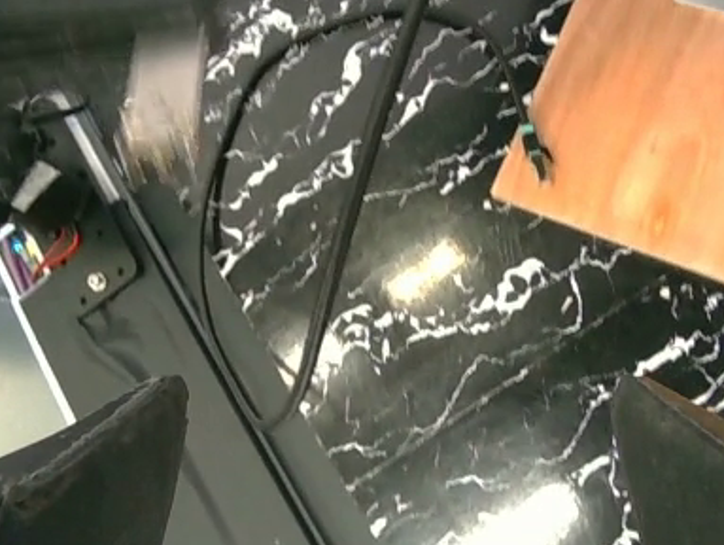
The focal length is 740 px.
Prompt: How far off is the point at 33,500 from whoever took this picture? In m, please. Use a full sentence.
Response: The depth of the point at 33,500 is 0.090 m.

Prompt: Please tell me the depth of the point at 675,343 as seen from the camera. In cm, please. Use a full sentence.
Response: The estimated depth of the point at 675,343 from the camera is 47.2 cm.

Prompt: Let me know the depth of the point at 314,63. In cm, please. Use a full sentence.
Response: The camera sees the point at 314,63 at a depth of 59.9 cm.

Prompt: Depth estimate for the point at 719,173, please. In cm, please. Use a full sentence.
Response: The estimated depth of the point at 719,173 from the camera is 47.2 cm.

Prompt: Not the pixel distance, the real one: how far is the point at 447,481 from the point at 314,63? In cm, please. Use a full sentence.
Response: The actual distance between the point at 447,481 and the point at 314,63 is close to 33.8 cm.

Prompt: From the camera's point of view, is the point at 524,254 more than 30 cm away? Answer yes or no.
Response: yes

